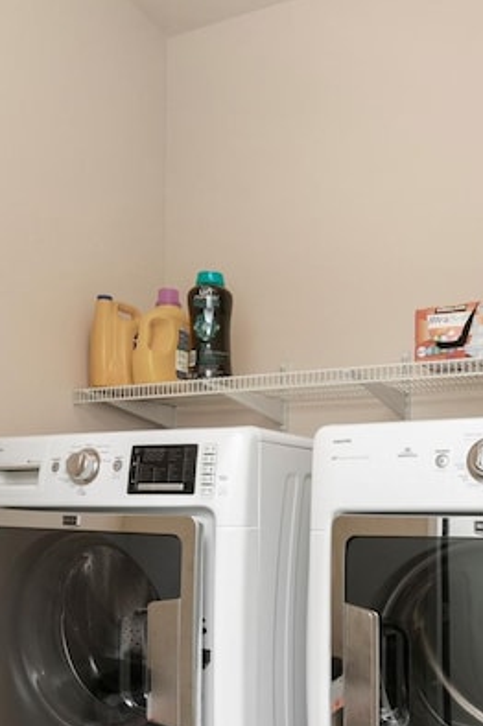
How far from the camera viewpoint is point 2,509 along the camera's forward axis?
5.70 feet

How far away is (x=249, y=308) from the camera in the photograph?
261 centimetres

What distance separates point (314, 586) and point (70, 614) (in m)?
0.58

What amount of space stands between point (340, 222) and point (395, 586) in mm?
1489

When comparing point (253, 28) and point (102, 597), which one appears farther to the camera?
point (253, 28)

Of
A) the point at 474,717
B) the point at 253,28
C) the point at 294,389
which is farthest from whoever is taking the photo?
the point at 253,28

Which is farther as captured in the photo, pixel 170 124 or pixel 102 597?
pixel 170 124

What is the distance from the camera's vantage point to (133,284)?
268 cm

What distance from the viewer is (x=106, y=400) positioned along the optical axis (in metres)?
2.32

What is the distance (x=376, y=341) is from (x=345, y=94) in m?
0.77

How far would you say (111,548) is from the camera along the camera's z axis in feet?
5.13

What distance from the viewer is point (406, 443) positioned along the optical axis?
127 centimetres

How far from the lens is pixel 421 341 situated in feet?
6.30

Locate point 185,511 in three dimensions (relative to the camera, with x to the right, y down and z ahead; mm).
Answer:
(-103, 285, 1471)

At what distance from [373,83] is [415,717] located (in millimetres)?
1938

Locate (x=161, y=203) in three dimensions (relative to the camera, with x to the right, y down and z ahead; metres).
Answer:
(-0.25, -0.50, 2.87)

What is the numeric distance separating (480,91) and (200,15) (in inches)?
40.4

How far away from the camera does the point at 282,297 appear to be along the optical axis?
2.55 meters

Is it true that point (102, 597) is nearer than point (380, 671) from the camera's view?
No

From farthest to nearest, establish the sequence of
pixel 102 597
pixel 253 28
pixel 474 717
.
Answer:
pixel 253 28 > pixel 102 597 > pixel 474 717

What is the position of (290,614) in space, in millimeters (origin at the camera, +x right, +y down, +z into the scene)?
(97, 513, 1525)

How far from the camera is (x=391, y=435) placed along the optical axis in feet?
4.23

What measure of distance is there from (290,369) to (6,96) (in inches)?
40.1
